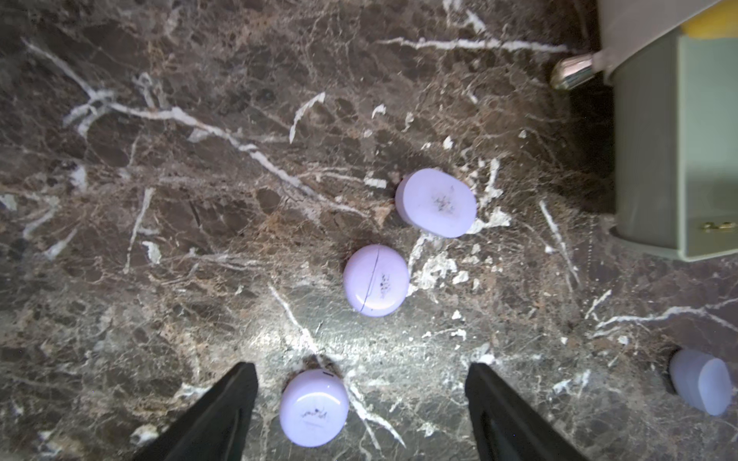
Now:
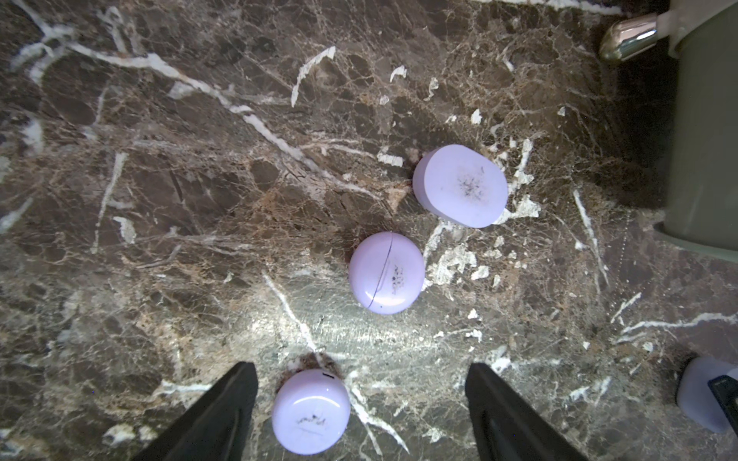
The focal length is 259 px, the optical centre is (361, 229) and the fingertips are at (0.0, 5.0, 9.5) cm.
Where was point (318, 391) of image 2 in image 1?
[319, 388]
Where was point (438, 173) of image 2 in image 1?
[415, 192]
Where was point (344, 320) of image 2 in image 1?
[340, 324]
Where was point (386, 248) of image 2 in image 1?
[374, 258]
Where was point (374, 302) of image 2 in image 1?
[366, 307]
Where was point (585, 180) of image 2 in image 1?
[549, 191]
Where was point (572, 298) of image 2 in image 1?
[546, 297]
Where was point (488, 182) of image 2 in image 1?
[458, 198]
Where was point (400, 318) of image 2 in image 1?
[391, 321]
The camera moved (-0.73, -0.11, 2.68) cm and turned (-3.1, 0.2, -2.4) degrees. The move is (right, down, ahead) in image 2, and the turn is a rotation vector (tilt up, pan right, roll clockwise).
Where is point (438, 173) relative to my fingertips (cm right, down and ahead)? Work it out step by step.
Same point in image 1: (415, 192)
Lens distortion: small
Without the rotation = (415, 192) rotated by (3.1, -0.2, 2.4) degrees = (416, 180)
Disparity in x = 416 - 438 = -22 px
Pixels from centre = 416 - 361 = 55 px
Depth = (focal length · move right - pixels from centre · move ahead) / disparity = (259 · (-0.73) - 55 · 2.68) / (-22) = (-189.07 - 147.4) / (-22) = -336.47 / (-22) = 15.3 cm
Right of the camera = (x - centre x) · depth / focal length = (438 - 361) · 15.3 / 259 = 4.5 cm
Down from the camera = (y - centre y) · depth / focal length = (173 - 229) · 15.3 / 259 = -3.3 cm
Offset = (right, down, depth) - fingertips = (4.5, -3.3, 15.3) - (0.0, 5.0, 9.5) = (4.5, -8.3, 5.8) cm
Would the fingertips close on that exact spot? no
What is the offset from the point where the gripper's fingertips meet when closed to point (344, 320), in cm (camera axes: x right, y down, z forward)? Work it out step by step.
Same point in image 1: (340, 324)
Lens distortion: small
Without the rotation = (340, 324) rotated by (3.1, -0.2, 2.4) degrees = (336, 307)
Disparity in y = 307 - 320 = -13 px
Pixels from centre = 307 - 229 = 78 px
Depth = (focal length · move down - pixels from centre · move ahead) / disparity = (259 · (-0.11) - 78 · 2.68) / (-13) = (-28.49 - 209.04) / (-13) = -237.53 / (-13) = 18.3 cm
Right of the camera ≈ -1.2 cm
Down from the camera ≈ 6.0 cm
Offset = (right, down, depth) - fingertips = (-1.2, 6.0, 18.3) - (0.0, 5.0, 9.5) = (-1.2, 1.0, 8.8) cm
Would the fingertips close on that exact spot? no
